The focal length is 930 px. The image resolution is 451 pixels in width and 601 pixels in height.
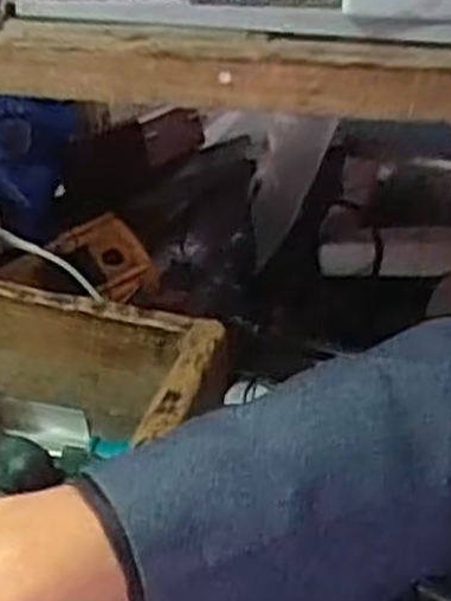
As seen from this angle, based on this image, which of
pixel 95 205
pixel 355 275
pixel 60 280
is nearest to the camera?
pixel 60 280

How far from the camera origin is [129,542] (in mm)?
309

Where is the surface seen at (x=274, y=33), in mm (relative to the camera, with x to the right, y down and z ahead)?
(23, -136, 529)

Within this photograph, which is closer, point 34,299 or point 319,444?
point 319,444

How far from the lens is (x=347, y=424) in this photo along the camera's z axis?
1.161 ft

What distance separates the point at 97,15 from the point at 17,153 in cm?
42.3

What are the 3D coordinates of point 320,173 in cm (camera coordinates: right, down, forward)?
(8.6, -11.4, 92.5)

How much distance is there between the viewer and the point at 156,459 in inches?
13.31

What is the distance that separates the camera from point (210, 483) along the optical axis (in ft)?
1.075

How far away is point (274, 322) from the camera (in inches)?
35.15

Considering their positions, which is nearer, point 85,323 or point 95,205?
point 85,323

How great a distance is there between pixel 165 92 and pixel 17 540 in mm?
307

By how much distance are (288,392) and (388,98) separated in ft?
0.661

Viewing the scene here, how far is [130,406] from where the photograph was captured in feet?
1.748

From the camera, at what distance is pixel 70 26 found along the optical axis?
1.799 ft

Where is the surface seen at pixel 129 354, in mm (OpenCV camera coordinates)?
(-53, 30, 513)

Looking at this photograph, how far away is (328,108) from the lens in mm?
530

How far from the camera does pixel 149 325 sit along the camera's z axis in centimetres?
49.8

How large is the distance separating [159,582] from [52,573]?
0.038 metres

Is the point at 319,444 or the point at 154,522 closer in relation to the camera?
the point at 154,522

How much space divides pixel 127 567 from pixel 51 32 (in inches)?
13.65

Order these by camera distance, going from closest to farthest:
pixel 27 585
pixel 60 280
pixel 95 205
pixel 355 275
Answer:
1. pixel 27 585
2. pixel 60 280
3. pixel 355 275
4. pixel 95 205

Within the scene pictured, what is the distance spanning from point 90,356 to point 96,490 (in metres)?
0.197
